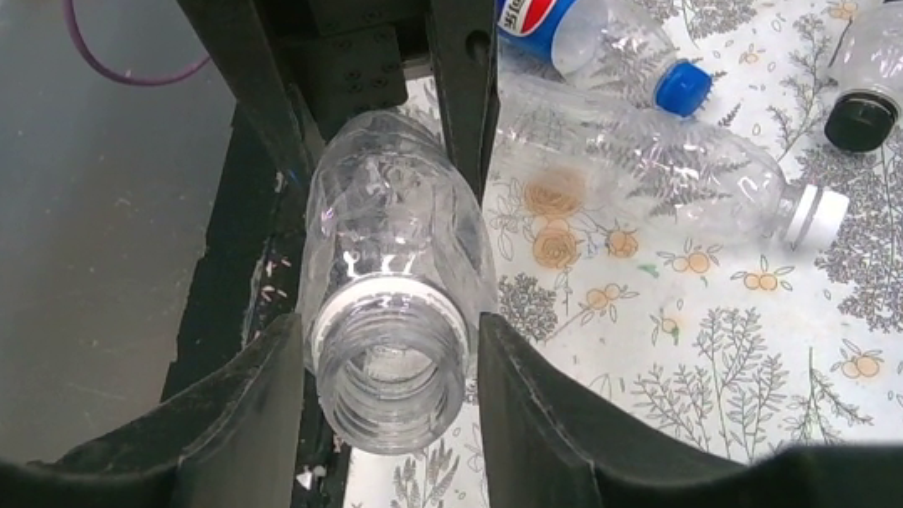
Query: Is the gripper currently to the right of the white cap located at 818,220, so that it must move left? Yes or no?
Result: No.
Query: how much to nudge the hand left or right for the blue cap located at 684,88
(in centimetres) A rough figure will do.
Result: Right 17 centimetres.
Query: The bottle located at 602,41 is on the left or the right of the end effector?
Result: Right.
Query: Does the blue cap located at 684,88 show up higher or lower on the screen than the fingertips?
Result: Higher.
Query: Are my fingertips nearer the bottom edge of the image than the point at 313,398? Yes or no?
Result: No.
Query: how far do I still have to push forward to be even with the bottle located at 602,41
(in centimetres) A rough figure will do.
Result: 29 centimetres.
